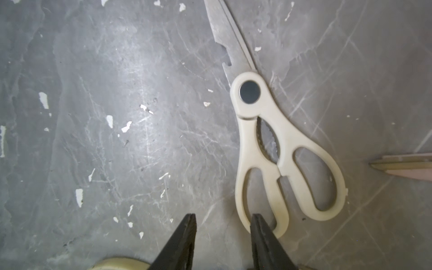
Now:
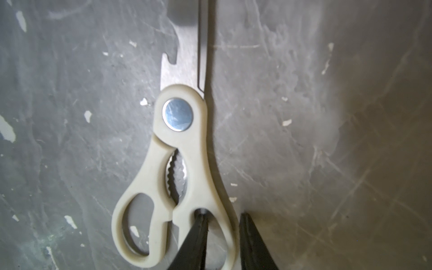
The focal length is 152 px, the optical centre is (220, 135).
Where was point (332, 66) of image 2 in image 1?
[291, 17]
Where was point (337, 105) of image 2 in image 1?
[290, 45]
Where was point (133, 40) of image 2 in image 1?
out of view
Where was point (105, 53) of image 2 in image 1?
out of view
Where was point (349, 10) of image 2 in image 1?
out of view
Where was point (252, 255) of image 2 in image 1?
on the gripper
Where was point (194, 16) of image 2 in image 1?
out of view
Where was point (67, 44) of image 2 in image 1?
out of view
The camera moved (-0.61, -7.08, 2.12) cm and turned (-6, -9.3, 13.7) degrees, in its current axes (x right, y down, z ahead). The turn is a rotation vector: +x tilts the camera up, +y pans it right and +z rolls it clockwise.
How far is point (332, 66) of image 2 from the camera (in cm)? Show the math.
Match in image 1: (291, 17)
Lens distortion: small, but non-square pixels can throw off triangulation
Depth by eye ≈ 7.0 cm
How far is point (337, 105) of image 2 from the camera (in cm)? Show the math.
Match in image 1: (290, 45)
Lens distortion: small, but non-square pixels can throw off triangulation
Depth by eye ≈ 7.3 cm
